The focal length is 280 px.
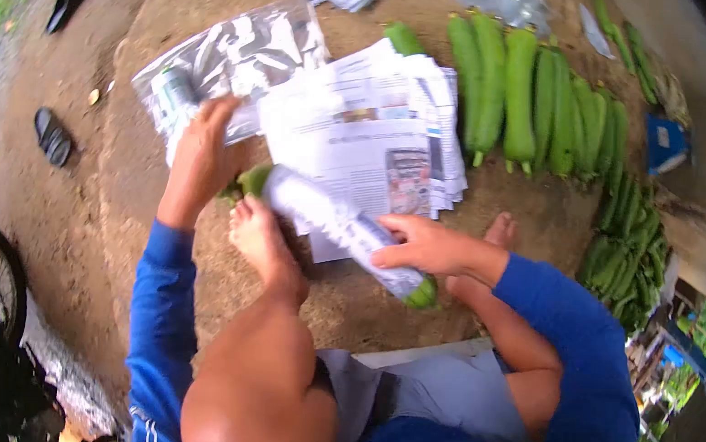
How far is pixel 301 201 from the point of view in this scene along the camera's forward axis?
0.363 meters

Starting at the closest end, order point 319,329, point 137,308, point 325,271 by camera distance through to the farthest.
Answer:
point 137,308 < point 325,271 < point 319,329

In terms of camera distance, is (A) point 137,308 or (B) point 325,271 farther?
(B) point 325,271

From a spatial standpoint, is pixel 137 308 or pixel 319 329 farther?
pixel 319 329

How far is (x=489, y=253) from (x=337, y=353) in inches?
9.17

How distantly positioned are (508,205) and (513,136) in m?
0.241

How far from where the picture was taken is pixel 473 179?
608 millimetres

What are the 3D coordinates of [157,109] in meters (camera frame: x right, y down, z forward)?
(-0.363, -0.220, 0.402)

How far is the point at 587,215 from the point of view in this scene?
66.0 centimetres

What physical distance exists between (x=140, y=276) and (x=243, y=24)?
476mm

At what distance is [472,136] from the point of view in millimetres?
494

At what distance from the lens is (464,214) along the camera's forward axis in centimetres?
61.5

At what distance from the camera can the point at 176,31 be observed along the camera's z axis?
0.397 m

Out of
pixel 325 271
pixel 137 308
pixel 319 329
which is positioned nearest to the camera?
pixel 137 308

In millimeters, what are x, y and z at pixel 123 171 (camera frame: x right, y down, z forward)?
(-499, -122, 455)

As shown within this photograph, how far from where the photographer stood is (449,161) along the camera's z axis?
499 mm

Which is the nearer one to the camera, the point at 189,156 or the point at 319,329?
the point at 189,156

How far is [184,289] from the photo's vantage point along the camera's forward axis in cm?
29.4

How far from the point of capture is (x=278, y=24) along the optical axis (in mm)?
420

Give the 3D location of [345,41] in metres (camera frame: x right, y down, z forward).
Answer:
(-0.010, -0.343, 0.455)

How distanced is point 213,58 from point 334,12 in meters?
0.248

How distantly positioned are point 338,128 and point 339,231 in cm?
24.0

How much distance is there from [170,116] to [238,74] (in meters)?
0.147
